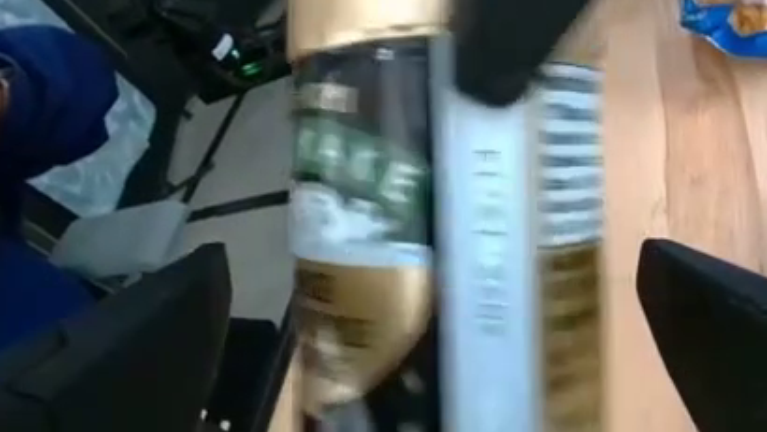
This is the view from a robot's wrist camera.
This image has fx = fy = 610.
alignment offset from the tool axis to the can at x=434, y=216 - 4mm left, then 19mm up
